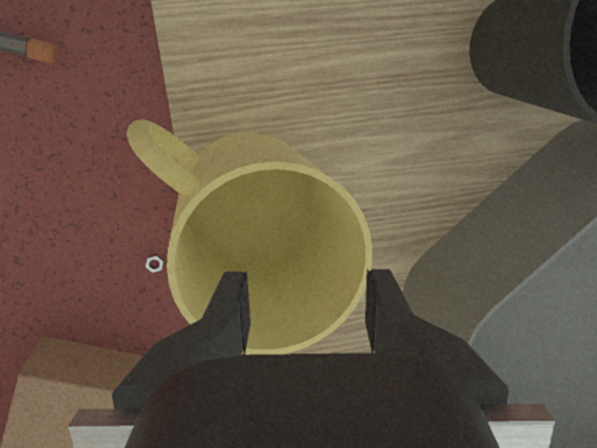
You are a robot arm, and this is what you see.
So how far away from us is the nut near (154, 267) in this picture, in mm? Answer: The distance between the lens and the nut near (154, 267) is 302 mm.
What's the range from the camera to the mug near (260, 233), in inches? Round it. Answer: Along the camera's viewing axis, the mug near (260, 233) is 12 in out.
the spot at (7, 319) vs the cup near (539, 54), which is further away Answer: As for the spot at (7, 319) and the cup near (539, 54), the farther away is the spot at (7, 319).
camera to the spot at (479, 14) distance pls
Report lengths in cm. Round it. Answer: Measured from the camera, the spot at (479, 14) is 30 cm away.
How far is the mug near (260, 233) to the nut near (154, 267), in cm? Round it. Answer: A string stretched from the mug near (260, 233) to the nut near (154, 267) would measure 7 cm.
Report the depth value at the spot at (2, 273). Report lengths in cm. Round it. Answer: From the viewpoint of this photo, the spot at (2, 273) is 29 cm away.
